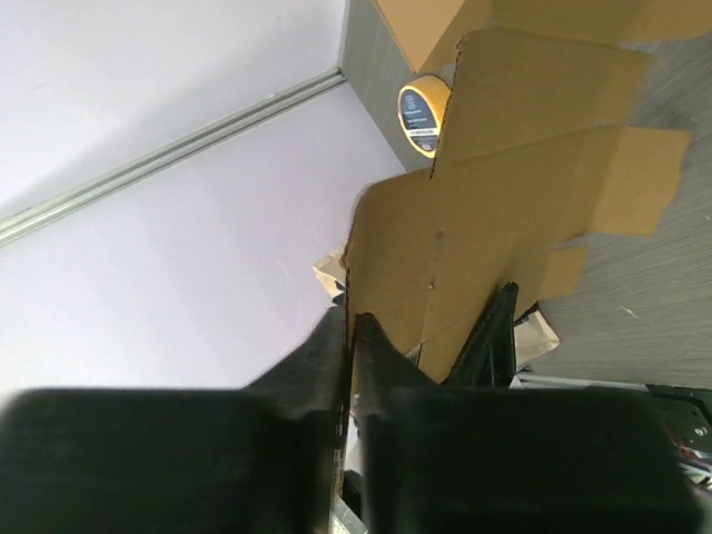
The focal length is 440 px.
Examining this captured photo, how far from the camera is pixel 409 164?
0.822 m

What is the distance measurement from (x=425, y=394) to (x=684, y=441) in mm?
634

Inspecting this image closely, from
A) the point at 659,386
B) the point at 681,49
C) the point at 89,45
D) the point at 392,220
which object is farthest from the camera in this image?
the point at 89,45

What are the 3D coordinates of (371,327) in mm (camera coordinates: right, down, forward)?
(4, 17, 123)

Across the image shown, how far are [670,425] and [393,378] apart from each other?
584 mm

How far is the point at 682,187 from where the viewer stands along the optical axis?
0.369 metres

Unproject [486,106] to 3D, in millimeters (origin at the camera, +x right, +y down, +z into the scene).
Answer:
(50, -63, 170)

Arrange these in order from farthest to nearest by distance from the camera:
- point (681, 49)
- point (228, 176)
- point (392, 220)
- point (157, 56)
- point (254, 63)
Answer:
point (228, 176)
point (254, 63)
point (157, 56)
point (681, 49)
point (392, 220)

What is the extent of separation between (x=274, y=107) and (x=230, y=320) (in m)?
0.436

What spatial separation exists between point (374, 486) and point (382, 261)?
9.6 centimetres

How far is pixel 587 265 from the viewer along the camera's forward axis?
0.523 metres

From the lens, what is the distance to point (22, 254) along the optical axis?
0.778 meters

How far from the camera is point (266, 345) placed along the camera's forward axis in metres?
0.813

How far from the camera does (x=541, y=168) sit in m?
0.226

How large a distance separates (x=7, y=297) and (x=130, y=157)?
330mm

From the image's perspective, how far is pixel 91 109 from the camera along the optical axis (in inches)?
26.52

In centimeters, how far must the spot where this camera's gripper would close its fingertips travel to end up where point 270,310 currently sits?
69.7

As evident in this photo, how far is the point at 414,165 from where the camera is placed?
2.657 feet

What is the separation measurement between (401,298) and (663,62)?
0.322m

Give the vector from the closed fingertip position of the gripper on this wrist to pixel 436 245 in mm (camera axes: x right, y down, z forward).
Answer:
(35, -27, 28)

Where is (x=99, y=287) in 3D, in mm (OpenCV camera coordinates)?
(-471, 38, 787)

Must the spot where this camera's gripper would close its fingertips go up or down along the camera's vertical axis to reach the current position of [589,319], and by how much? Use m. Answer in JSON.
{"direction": "down", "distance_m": 0.052}

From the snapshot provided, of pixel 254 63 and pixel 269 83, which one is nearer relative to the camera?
pixel 254 63

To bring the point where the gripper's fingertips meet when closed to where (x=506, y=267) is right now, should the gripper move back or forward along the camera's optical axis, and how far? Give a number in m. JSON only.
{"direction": "forward", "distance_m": 0.101}

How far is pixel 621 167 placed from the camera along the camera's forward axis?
1.060ft

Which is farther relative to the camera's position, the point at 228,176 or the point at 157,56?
the point at 228,176
